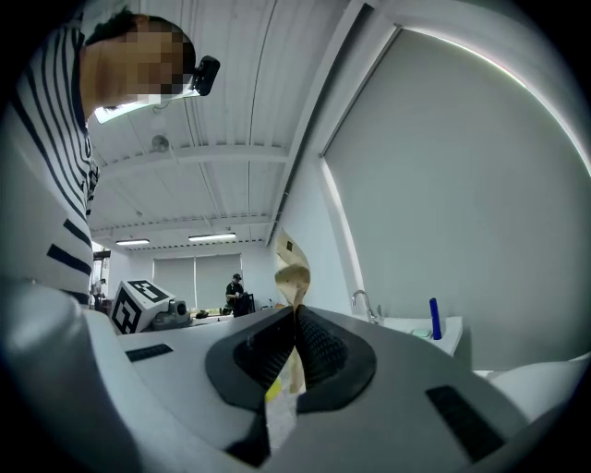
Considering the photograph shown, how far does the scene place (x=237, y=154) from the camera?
1.373m

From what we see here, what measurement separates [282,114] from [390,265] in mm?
1724

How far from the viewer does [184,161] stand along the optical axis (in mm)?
1218

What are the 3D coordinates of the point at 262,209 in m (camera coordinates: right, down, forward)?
(-0.700, -0.532, 2.779)

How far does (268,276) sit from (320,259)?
3072mm

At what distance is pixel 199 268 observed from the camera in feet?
11.778

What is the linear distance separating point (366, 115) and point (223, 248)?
14.262 ft

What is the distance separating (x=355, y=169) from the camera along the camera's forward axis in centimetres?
101.9

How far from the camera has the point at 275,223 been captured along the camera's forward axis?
3.313 meters

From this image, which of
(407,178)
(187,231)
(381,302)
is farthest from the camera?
(187,231)

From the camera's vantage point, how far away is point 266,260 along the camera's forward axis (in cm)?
418.3

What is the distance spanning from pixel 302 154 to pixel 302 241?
43.13 inches

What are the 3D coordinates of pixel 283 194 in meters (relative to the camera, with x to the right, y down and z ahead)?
(-0.232, -0.724, 2.414)

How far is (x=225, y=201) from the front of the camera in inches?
91.32

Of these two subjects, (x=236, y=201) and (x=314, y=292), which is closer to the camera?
(x=314, y=292)

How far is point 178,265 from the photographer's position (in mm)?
3392
